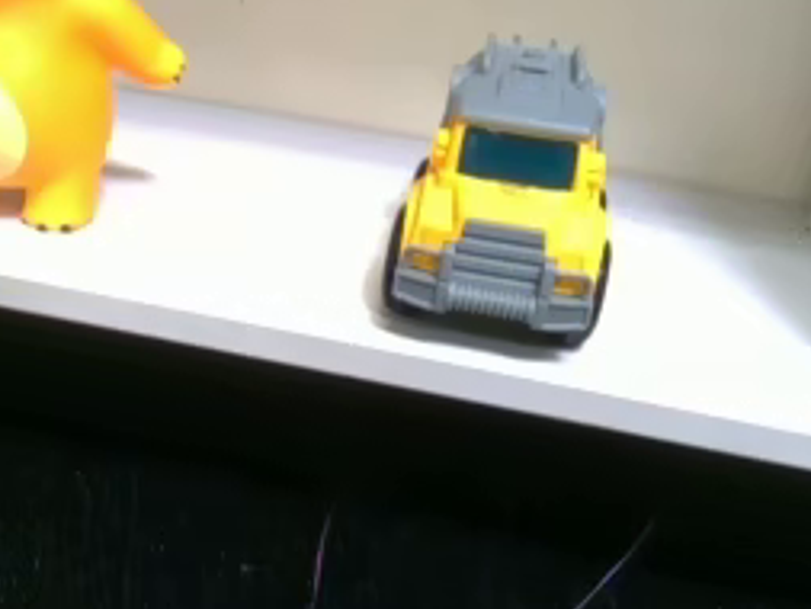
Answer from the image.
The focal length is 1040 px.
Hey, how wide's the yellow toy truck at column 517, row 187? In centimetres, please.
5.4cm

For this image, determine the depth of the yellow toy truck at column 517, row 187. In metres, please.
0.288m

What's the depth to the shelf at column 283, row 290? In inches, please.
12.8in

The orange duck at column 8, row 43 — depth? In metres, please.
0.304m

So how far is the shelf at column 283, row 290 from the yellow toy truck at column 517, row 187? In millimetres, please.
79mm

